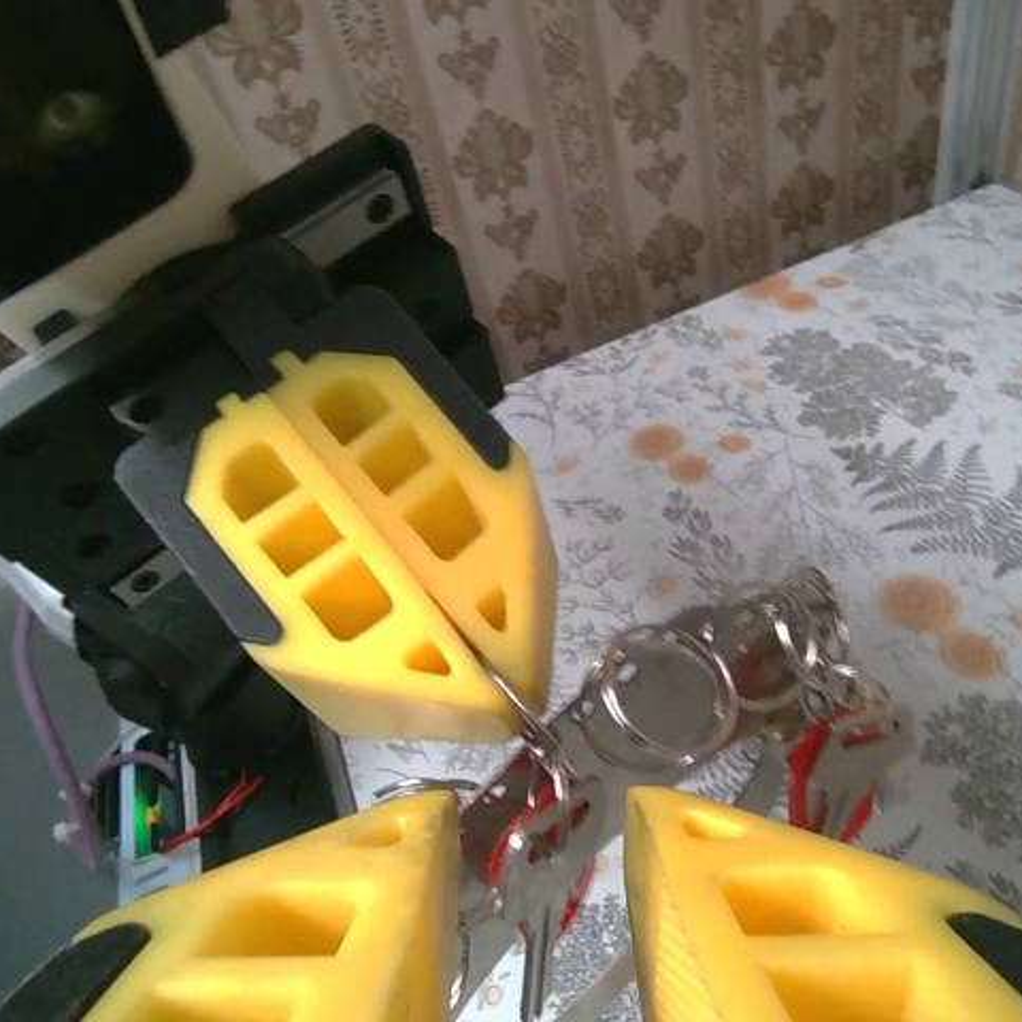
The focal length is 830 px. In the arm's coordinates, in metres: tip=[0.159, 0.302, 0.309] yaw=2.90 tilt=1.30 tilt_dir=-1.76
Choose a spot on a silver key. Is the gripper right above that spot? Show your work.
Silver key: pixel (541, 874)
Where the gripper would land: below the image
Offset right in the image ≈ -0.007 m
Offset up in the image ≈ 0.012 m
Image right, in the arm's axes = (cos(yaw), sin(yaw)) = (cos(2.90), sin(2.90)) = (-0.971, 0.239)
Image up, in the arm's axes = (-sin(yaw), cos(yaw)) = (-0.239, -0.971)
Move = offset right × image right + offset up × image up = -0.007 × (-0.971, 0.239) + 0.012 × (-0.239, -0.971) = (0.004, -0.013) m
Goal = tip + move = (0.159, 0.302) + (0.004, -0.013) = (0.163, 0.289) m
Length of the move = √(0.004² + (-0.013)²) = 0.014 m
Lined up (within 0.02 m)? 0.014 < 0.02, so yes
